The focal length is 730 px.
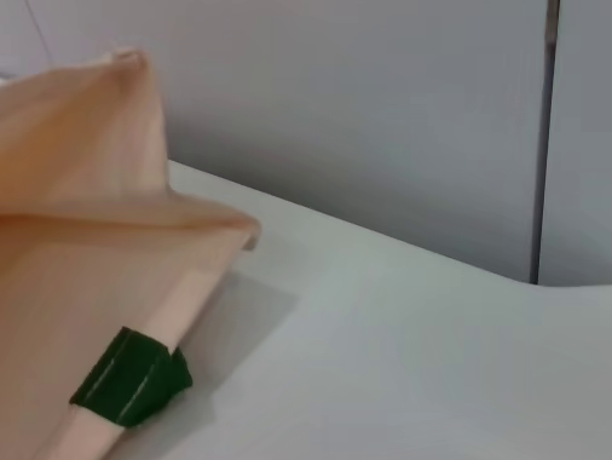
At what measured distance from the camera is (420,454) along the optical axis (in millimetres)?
295

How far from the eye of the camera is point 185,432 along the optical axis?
1.053 ft

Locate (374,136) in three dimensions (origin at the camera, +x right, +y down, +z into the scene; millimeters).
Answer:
(36, -49, 384)

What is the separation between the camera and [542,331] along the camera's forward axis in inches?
13.12

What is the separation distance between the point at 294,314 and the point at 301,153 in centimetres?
10.8

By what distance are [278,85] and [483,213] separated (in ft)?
0.431

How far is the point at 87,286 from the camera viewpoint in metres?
0.385

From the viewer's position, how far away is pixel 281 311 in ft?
1.206

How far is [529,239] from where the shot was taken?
363 millimetres

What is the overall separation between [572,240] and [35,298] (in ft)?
0.891

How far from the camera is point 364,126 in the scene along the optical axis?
38.4cm

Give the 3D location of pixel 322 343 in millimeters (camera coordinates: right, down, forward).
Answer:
(8, 54, 348)

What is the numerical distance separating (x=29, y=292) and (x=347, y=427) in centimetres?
18.9

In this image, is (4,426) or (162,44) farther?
(162,44)

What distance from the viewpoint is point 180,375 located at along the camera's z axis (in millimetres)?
323

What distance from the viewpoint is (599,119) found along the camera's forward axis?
0.299 meters

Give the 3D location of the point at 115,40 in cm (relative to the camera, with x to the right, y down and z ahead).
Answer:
(-12.3, -12.2, 47.8)

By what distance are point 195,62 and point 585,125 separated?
233mm

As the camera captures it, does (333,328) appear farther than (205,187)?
No

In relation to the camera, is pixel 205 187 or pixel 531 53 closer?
pixel 531 53

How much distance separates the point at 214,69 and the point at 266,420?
212 mm
